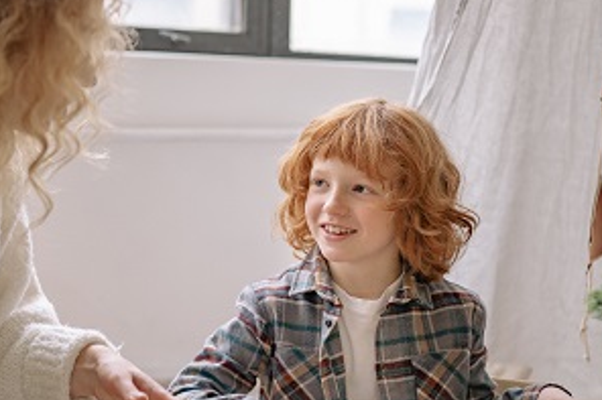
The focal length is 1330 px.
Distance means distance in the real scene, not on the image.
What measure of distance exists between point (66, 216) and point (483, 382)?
0.85 metres

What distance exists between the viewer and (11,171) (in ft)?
4.96

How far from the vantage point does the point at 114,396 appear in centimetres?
149

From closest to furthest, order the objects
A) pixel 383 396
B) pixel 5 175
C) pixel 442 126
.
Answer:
pixel 5 175
pixel 383 396
pixel 442 126

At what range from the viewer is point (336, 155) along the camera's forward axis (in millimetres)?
1863

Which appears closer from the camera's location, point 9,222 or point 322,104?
point 9,222

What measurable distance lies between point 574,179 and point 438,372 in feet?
1.75

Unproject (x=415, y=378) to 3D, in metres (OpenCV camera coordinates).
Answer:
(0.16, 0.25, 1.85)

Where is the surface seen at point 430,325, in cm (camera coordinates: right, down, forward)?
(18, 18, 187)

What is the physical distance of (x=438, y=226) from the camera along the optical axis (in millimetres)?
1891

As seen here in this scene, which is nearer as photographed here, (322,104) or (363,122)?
(363,122)

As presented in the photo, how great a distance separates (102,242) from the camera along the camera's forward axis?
2.40 m

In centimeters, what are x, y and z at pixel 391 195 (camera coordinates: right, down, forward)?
(13, -1, 185)

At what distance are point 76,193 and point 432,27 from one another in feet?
2.29

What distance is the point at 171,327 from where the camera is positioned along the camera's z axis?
249cm

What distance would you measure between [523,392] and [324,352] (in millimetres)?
293

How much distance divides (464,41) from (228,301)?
722 millimetres

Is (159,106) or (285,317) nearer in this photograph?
(285,317)

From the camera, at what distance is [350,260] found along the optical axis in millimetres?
1867

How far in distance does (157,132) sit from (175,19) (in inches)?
14.2

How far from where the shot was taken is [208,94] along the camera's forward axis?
2474mm

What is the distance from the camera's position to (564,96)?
7.27 ft

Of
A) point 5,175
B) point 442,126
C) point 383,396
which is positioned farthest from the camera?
point 442,126
